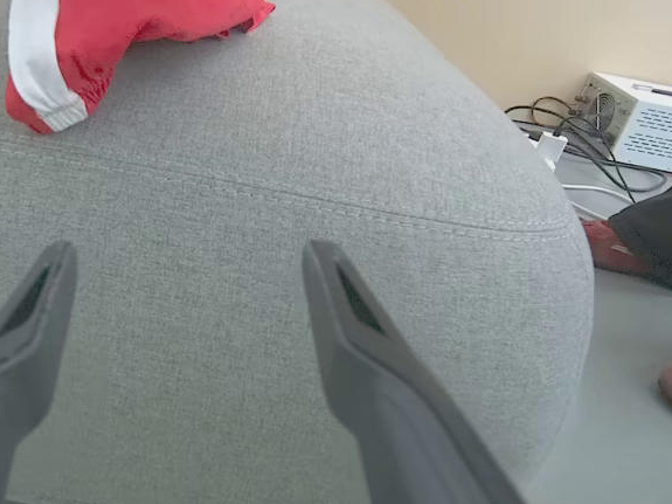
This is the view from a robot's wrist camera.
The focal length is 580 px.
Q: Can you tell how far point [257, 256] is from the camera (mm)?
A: 274 mm.
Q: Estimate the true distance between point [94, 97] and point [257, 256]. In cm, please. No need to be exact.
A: 11 cm.
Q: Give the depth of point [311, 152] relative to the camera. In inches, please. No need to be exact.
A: 12 in.
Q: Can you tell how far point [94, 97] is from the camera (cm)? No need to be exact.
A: 24 cm.
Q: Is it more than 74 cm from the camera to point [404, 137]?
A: Nope.
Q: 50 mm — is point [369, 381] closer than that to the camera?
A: Nope.
